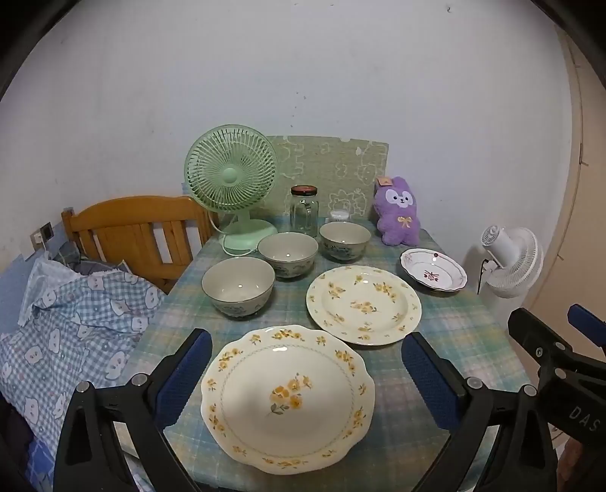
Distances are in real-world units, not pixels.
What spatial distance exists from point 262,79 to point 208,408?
0.775 meters

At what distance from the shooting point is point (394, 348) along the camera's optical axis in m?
0.337

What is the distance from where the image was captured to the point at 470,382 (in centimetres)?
6.1

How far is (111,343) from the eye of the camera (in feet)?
1.610

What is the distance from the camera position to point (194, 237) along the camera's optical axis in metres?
0.798

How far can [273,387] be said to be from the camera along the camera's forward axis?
275mm

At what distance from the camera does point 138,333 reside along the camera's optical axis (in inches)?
22.14

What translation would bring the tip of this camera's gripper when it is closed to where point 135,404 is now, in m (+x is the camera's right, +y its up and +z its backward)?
(-0.055, -0.011, 0.081)

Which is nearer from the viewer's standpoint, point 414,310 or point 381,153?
point 414,310

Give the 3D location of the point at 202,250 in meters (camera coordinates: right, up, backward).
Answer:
(-0.280, 0.036, -0.593)

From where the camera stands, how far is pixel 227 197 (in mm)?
486

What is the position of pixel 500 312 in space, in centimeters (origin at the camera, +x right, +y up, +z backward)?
(118.1, -29.6, -101.6)

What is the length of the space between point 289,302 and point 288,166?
17.53 inches

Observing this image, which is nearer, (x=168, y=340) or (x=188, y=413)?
(x=188, y=413)

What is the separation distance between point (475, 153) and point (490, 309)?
898 millimetres

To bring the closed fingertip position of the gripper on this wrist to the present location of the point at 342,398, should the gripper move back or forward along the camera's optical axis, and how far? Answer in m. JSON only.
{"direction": "forward", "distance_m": 0.126}

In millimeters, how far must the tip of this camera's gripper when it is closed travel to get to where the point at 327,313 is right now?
249

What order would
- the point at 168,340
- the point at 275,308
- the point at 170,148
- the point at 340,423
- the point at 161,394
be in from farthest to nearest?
the point at 170,148 > the point at 275,308 > the point at 168,340 > the point at 340,423 > the point at 161,394

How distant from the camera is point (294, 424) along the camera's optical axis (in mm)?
230

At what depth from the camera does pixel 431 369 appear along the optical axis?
77mm

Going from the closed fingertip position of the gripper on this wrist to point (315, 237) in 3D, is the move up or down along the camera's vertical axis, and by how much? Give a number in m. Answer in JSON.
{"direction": "up", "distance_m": 0.109}

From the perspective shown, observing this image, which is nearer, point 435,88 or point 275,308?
point 275,308

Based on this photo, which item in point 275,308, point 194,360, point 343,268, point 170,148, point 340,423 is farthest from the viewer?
point 170,148

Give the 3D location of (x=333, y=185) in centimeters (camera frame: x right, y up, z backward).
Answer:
(9.0, 24.7, -70.4)

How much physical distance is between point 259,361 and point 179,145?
0.718 meters

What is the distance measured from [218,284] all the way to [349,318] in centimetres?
23.7

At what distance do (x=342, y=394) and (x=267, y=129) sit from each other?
0.689 meters
